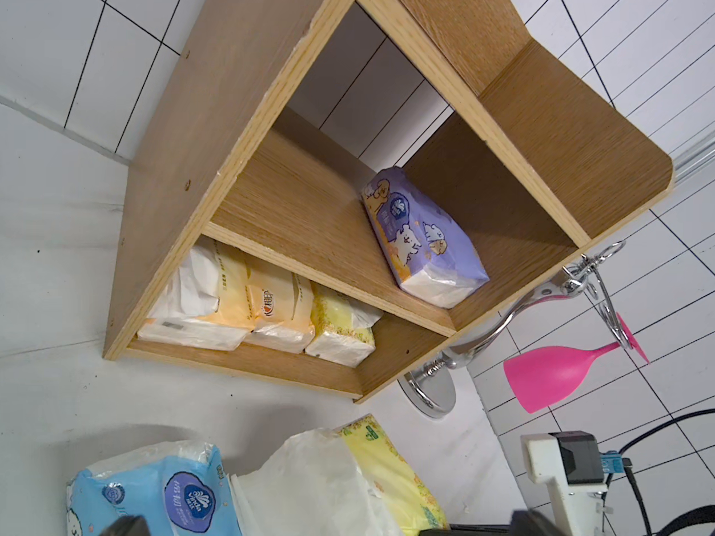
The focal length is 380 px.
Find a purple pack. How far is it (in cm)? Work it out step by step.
Position in the image: (431, 255)
Opposite edges: (371, 180), (462, 299)
Span in the image = √((462 − 371)² + (299 − 180)²) = 150 px
Actual span ≈ 15.7 cm
Distance = focal length × actual span ÷ span in the image = 380 × 15.7 ÷ 150 = 39.8 cm
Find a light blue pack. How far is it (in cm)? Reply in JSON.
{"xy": [164, 483], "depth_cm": 27.5}
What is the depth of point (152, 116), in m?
0.439
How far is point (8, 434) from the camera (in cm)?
26.0
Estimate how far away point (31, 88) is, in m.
0.427
